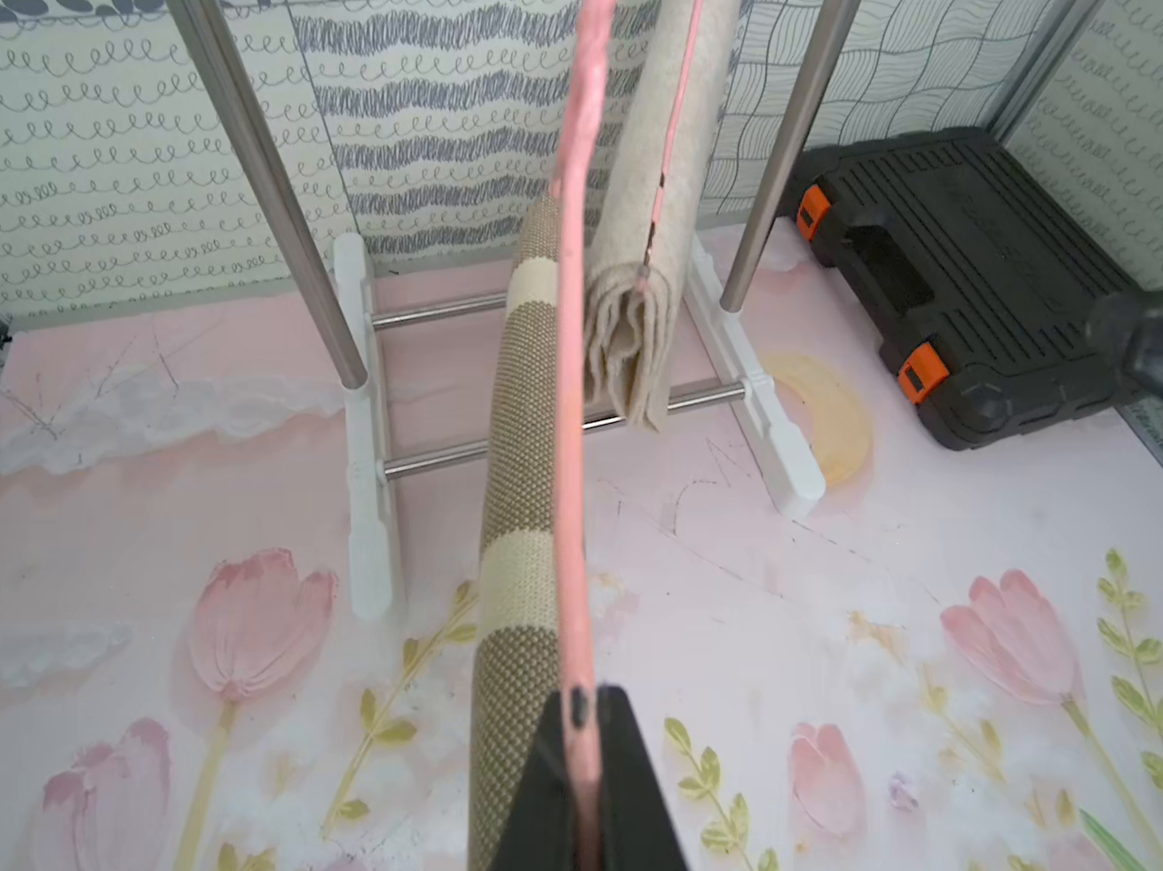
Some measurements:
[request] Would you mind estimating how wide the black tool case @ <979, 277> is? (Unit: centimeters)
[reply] It's about 36 centimeters across.
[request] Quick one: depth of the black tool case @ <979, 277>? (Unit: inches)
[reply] Estimated at 24 inches.
